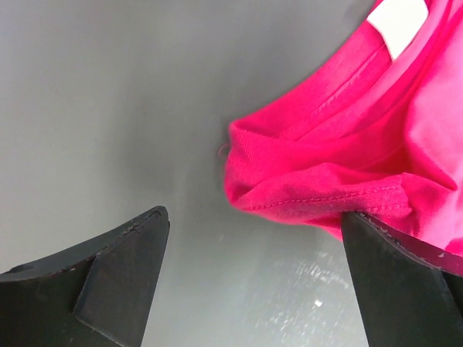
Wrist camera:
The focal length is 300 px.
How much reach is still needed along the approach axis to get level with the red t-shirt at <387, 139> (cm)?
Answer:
3.6 cm.
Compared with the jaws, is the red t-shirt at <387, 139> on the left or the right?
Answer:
Right.
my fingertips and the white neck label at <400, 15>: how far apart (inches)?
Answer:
4.7 in.
